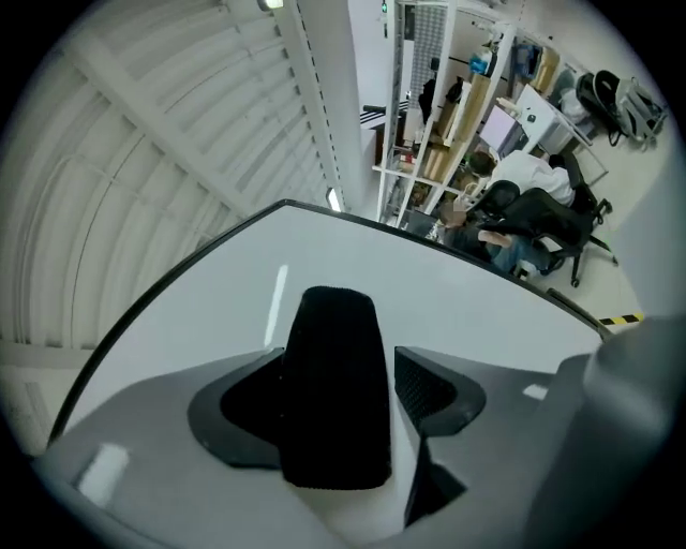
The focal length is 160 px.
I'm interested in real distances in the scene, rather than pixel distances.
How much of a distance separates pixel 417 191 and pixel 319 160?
2442mm

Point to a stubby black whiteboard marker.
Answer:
(336, 386)

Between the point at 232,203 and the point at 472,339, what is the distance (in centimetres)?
159.5

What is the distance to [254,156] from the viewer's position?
128.0cm

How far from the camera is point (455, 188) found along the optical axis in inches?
71.43

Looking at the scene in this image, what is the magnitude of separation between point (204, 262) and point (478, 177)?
2.544m

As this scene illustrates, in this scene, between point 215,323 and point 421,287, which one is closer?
point 215,323

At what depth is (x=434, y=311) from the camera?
0.147 m

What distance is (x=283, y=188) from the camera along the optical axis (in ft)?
6.185

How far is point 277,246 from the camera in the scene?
0.608 ft

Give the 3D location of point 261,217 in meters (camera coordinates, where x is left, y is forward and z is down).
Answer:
(0.127, 0.237, -0.089)

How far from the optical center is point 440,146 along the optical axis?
136.8 cm

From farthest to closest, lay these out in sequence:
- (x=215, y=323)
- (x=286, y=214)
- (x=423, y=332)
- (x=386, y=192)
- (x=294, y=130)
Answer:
(x=386, y=192), (x=294, y=130), (x=286, y=214), (x=423, y=332), (x=215, y=323)

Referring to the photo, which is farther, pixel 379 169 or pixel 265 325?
pixel 379 169

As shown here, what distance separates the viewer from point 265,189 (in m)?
1.615

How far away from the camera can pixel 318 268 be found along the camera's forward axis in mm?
166

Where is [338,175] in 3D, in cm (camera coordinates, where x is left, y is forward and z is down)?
(4.9, 318.6, -210.2)

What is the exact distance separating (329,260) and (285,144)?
7.016ft
